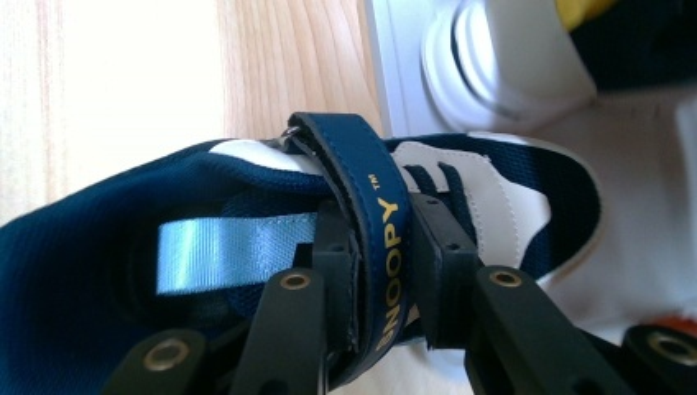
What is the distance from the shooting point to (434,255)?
0.07m

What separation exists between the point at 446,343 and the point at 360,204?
0.114 feet

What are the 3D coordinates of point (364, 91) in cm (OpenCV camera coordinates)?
(0.9, -6.0, 20.4)

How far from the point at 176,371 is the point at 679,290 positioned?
11.90 inches

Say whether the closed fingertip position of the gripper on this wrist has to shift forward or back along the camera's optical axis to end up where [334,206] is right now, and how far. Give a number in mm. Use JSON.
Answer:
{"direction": "back", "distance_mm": 17}

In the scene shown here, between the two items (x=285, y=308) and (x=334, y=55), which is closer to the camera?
(x=285, y=308)

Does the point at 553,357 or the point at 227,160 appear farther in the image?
the point at 227,160

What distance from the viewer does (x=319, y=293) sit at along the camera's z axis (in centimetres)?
6.5

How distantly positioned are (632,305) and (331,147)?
0.24m

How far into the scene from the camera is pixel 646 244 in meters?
0.23

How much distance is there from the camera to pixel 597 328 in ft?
0.70

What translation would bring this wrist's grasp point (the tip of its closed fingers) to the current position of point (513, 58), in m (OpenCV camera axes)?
(0.065, -0.068, 0.046)

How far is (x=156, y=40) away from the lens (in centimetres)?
18.2

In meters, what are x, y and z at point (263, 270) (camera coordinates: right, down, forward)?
(-0.025, 0.022, 0.108)

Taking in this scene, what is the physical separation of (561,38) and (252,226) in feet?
0.46

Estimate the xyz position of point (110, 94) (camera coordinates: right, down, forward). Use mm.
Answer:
(-117, -51, 175)

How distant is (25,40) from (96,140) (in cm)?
5.7

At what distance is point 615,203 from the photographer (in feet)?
0.75

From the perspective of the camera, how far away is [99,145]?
17.2cm

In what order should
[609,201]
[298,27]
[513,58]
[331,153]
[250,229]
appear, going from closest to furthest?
[331,153], [250,229], [513,58], [298,27], [609,201]

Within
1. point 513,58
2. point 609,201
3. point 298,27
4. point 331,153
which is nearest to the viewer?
point 331,153

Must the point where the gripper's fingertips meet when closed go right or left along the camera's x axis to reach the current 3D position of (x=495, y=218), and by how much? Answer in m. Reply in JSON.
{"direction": "right", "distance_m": 0.044}

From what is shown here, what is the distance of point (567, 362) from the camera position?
0.159 ft

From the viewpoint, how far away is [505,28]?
0.521ft

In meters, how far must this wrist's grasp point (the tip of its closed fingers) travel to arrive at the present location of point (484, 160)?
0.06

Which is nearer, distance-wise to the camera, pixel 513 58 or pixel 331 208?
pixel 331 208

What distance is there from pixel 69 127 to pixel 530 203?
0.21 m
